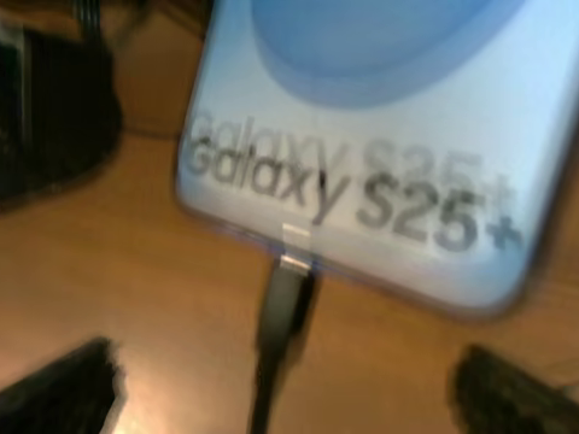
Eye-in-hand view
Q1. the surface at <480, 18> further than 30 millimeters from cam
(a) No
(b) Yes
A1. (b)

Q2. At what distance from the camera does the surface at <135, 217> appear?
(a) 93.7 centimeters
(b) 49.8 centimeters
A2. (b)

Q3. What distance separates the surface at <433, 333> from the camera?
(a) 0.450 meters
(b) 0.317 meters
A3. (b)

